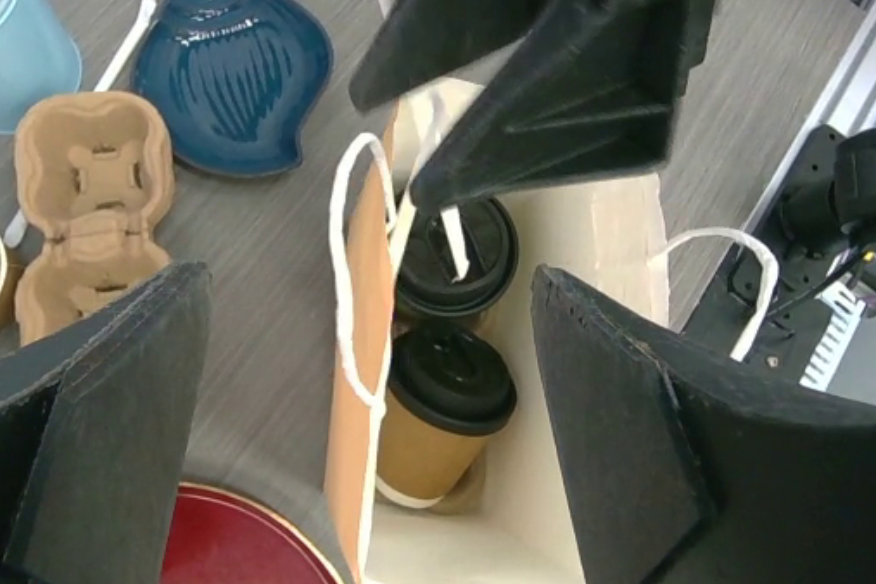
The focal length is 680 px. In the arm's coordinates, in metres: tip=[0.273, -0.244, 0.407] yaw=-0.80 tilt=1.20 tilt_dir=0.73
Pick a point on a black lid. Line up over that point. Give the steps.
Black lid: pixel (450, 377)
Where the gripper would land: (316, 375)
Offset right in the image ~ 0.079 m
Offset up in the image ~ -0.007 m
Image right, in the arm's axes = (cos(yaw), sin(yaw)) = (cos(-0.80), sin(-0.80)) = (0.697, -0.717)
Image up, in the arm's axes = (-sin(yaw), cos(yaw)) = (0.717, 0.697)
Move = offset right * image right + offset up * image up = 0.079 * (0.697, -0.717) + (-0.007) * (0.717, 0.697) = (0.050, -0.062) m
Goal = tip + move = (0.273, -0.244) + (0.050, -0.062) = (0.323, -0.306) m
Distance to move = sqrt(0.050**2 + (-0.062)**2) = 0.080 m
Lined up before the move (within 0.02 m)? 0.080 >= 0.02, so no
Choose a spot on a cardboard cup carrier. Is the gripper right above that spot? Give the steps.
Cardboard cup carrier: pixel (94, 152)
Where the gripper would land: (316, 375)
Offset right in the image ~ -0.176 m
Offset up in the image ~ 0.163 m
Image right, in the arm's axes = (cos(yaw), sin(yaw)) = (cos(-0.80), sin(-0.80)) = (0.697, -0.717)
Image up, in the arm's axes = (-sin(yaw), cos(yaw)) = (0.717, 0.697)
Move = offset right * image right + offset up * image up = -0.176 * (0.697, -0.717) + 0.163 * (0.717, 0.697) = (-0.006, 0.240) m
Goal = tip + move = (0.273, -0.244) + (-0.006, 0.240) = (0.267, -0.004) m
Distance to move = sqrt((-0.006)**2 + 0.240**2) = 0.240 m
Lined up (within 0.02 m)? 0.240 >= 0.02, so no
